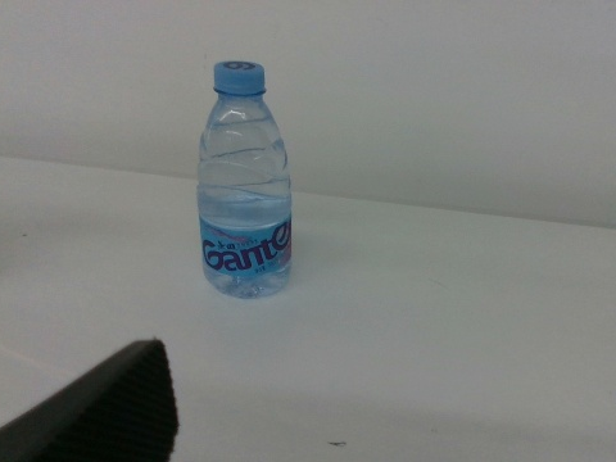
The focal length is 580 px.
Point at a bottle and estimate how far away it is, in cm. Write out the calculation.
Location: (243, 188)
Endpoints: (199, 179), (289, 179)
Size in pixels = 289 - 199 = 90 px
Physical size ~ 6.0 cm
Depth = focal length * physical size / size in pixels = 580 * 6.0 / 90 = 38.7 cm
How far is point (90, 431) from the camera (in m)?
0.094
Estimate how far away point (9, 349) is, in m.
0.364
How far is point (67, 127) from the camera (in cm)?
65.0
